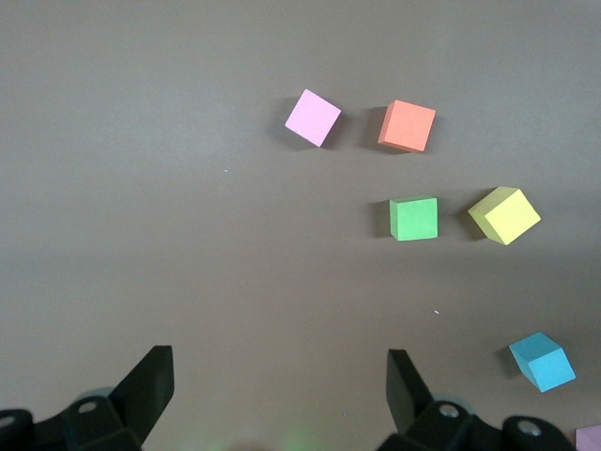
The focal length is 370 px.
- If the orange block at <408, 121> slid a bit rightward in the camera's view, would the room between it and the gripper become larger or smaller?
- larger
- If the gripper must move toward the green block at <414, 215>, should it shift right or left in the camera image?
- right
